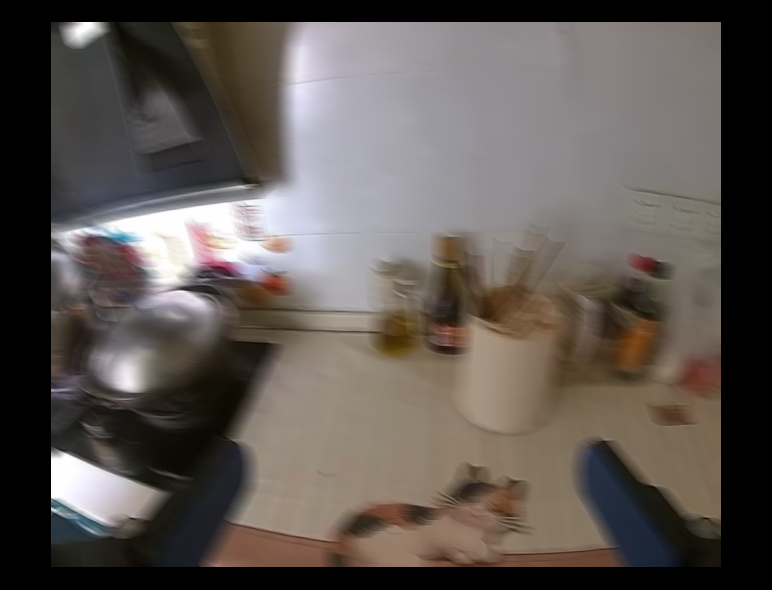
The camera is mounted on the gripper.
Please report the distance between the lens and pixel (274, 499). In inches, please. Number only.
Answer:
21.1
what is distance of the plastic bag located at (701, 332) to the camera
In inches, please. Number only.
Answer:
22.4
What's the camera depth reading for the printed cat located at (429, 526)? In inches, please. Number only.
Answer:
19.1
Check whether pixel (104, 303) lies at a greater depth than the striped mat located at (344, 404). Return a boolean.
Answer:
true
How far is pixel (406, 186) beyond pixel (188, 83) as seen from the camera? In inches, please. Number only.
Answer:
8.5
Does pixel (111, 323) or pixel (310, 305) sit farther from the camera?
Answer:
pixel (310, 305)
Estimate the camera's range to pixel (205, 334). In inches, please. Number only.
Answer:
26.7
